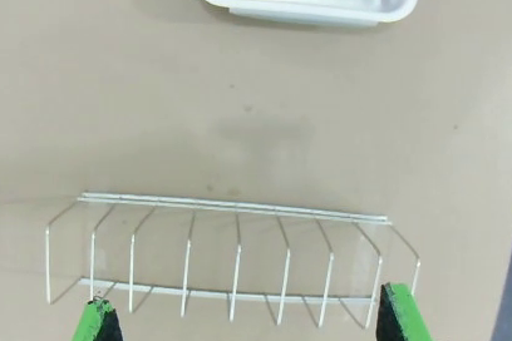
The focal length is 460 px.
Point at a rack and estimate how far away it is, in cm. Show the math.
Position in the image: (275, 256)
Endpoints: (227, 316), (235, 202)
Size in pixels = √((235 - 227)² + (316 - 202)²) = 114 px
Actual size ≈ 11.5 cm
Depth = focal length · actual size / size in pixels = 460 · 11.5 / 114 = 46.4 cm
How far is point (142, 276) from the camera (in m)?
0.44
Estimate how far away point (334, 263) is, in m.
0.44
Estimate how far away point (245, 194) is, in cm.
42.9
